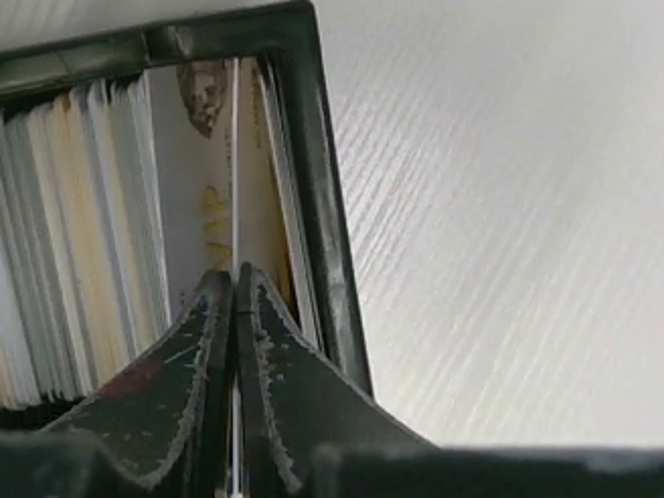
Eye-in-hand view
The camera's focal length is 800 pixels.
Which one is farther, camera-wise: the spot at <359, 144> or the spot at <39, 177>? spot at <359, 144>
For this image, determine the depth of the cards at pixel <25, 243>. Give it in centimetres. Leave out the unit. 21.2
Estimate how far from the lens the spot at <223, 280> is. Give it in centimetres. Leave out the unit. 13.7
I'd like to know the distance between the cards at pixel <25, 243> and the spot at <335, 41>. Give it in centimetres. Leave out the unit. 11.4
